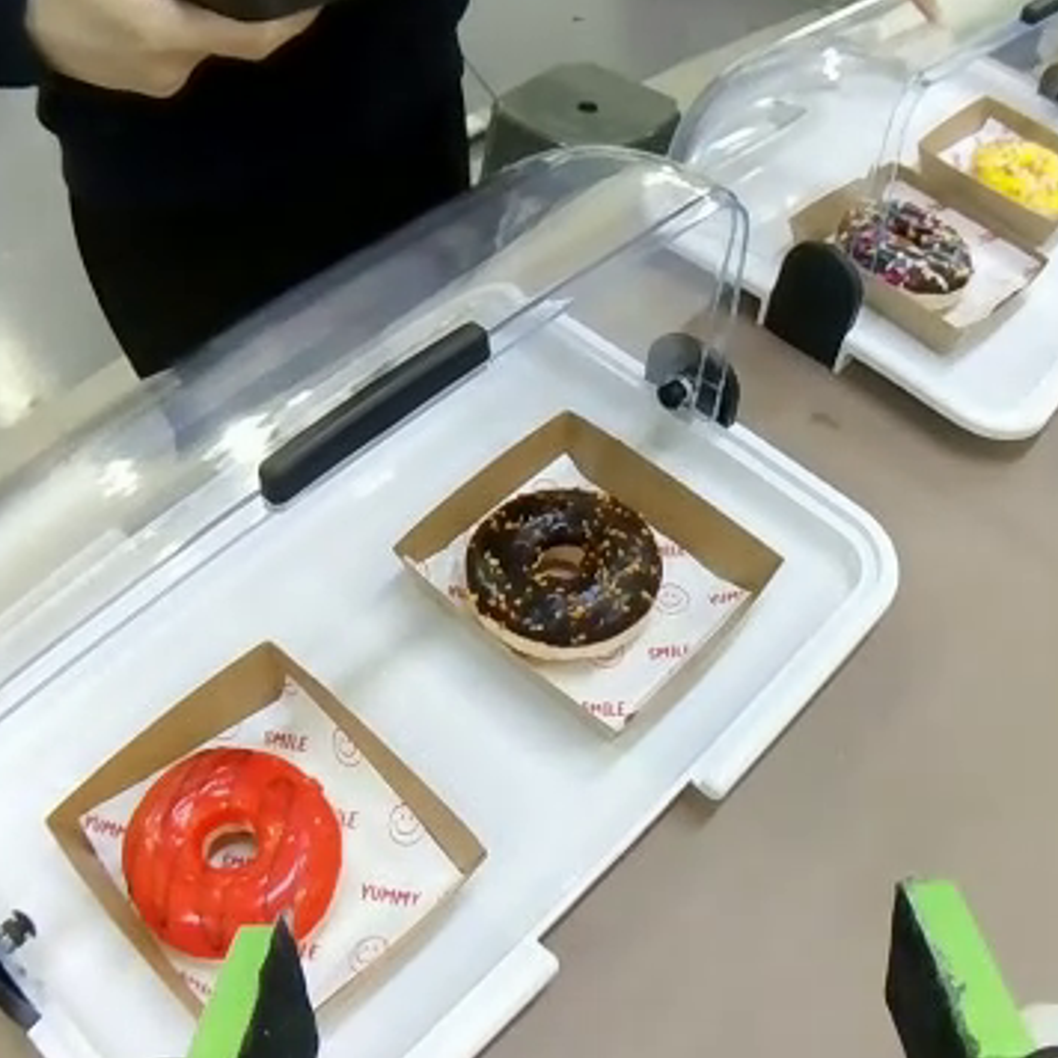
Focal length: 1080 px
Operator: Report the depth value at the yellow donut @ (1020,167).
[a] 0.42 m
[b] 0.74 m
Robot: b
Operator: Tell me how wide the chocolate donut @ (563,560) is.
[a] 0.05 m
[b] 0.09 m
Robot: b
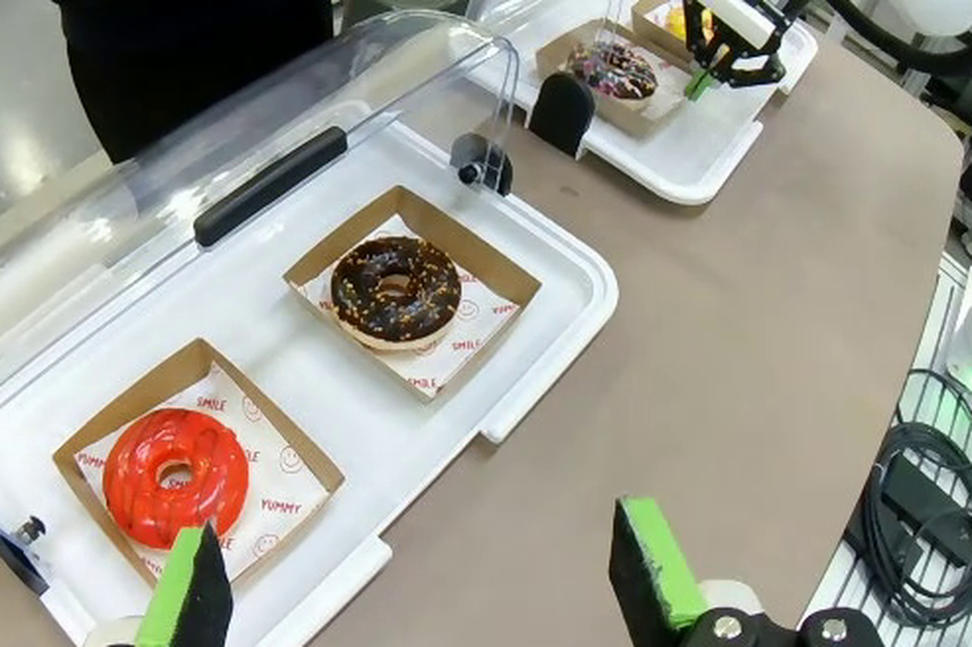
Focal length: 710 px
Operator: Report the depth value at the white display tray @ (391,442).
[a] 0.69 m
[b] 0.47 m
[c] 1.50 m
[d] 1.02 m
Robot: b
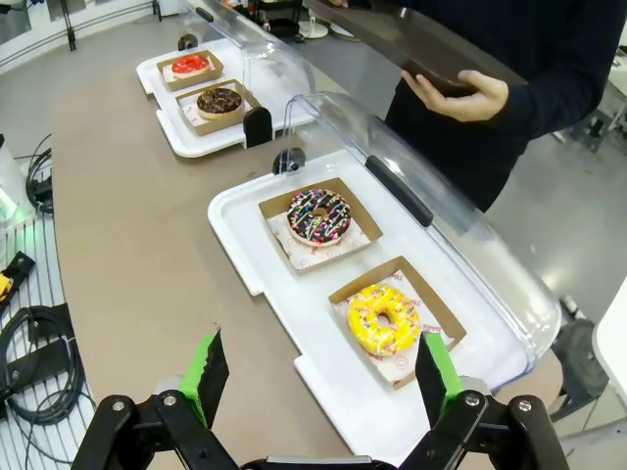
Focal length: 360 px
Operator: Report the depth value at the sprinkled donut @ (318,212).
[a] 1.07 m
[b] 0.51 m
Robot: b
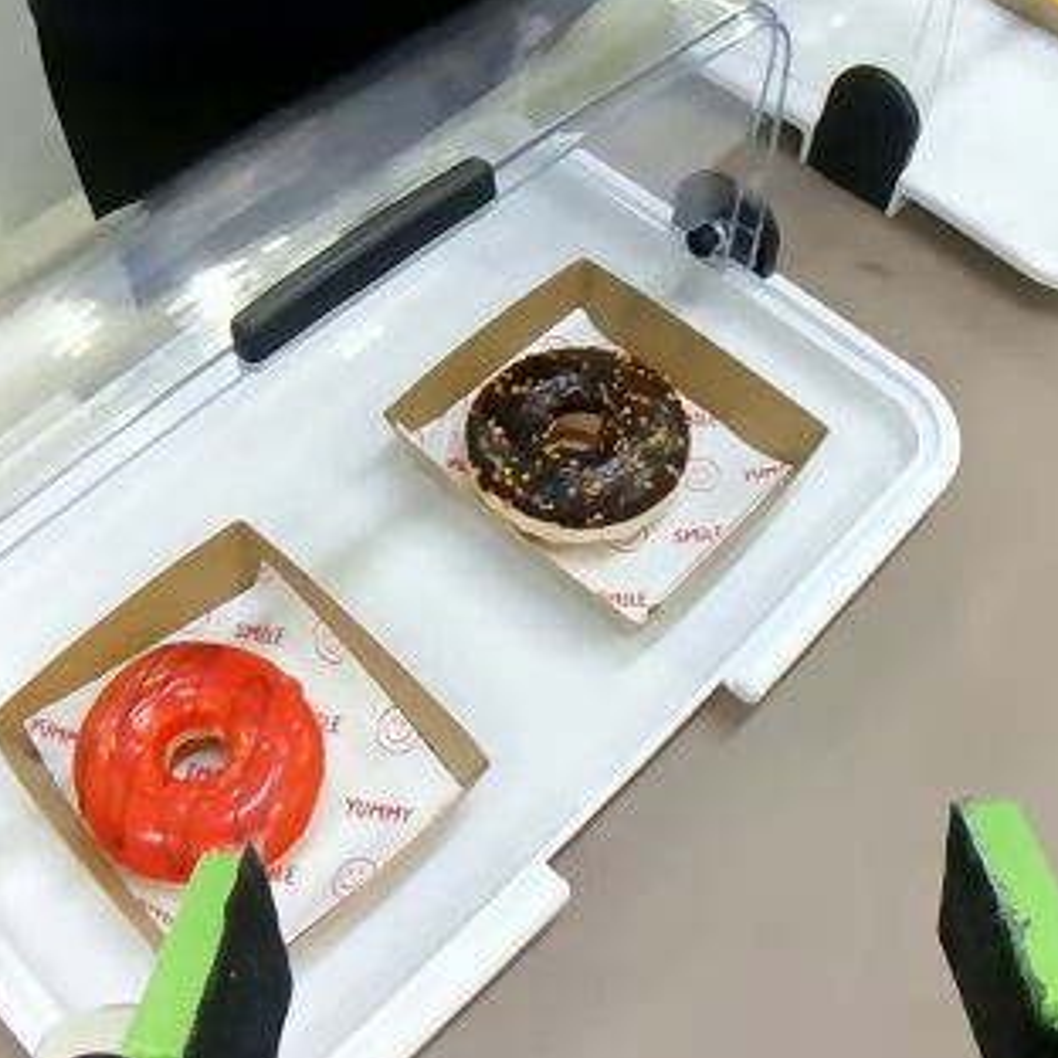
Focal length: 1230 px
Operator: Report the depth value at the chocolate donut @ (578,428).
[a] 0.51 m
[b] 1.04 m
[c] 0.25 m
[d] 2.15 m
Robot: a
